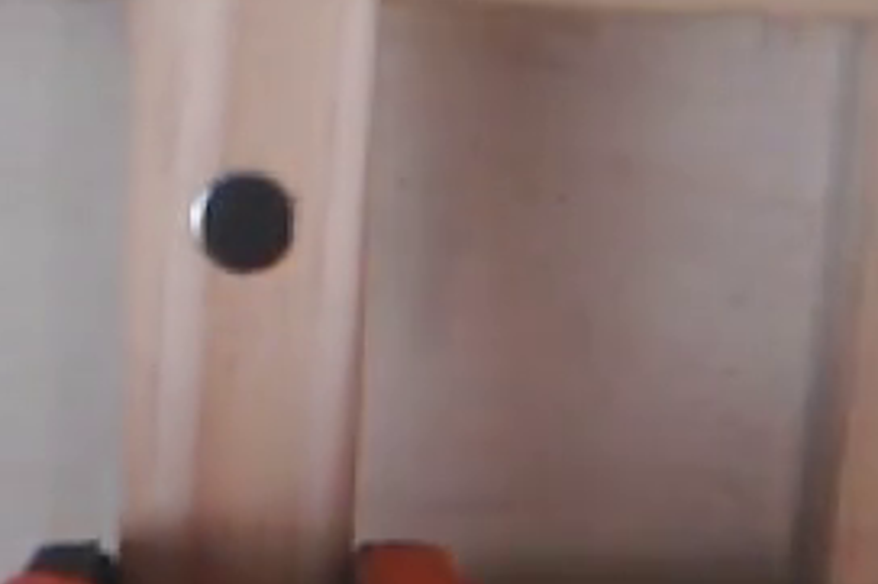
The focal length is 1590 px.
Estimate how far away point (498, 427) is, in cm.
16.0
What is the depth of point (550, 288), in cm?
15.6
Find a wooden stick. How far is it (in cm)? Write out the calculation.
Pixel: (256, 79)
Endpoints: (125, 530), (351, 535)
Size in pixels = √((351 - 125)² + (535 - 530)²) = 226 px
True size ≈ 1.5 cm
Depth = focal length · true size / size in pixels = 1590 · 1.5 / 226 = 10.6 cm
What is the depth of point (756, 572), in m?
0.17
